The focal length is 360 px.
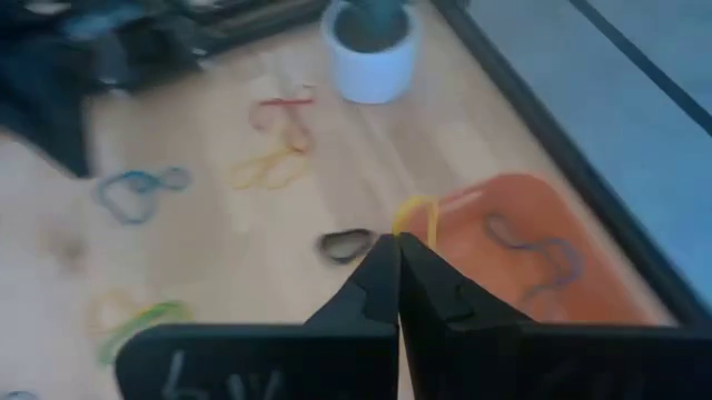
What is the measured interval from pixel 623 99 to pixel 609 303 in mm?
1277

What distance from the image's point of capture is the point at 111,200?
376mm

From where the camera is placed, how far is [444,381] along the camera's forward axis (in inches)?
2.43

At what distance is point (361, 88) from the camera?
0.394 m

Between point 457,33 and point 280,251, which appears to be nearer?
point 280,251

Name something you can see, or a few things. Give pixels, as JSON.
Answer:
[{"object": "yellow band", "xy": [419, 218]}]

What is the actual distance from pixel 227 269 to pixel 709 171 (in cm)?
146.4

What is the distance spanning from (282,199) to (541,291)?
260mm

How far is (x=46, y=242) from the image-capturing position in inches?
14.09

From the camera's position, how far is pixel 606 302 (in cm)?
26.7

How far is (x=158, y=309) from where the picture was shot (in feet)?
1.079

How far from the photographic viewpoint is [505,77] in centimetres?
42.3

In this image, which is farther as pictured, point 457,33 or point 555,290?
point 457,33

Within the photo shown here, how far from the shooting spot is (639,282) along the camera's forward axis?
32.9 cm

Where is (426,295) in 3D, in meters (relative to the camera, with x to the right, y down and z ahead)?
(0.014, 0.019, 0.070)

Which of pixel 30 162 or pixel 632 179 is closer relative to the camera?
pixel 30 162

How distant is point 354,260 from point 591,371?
0.312 metres

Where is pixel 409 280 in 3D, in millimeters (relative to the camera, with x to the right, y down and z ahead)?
(12, 18, 81)
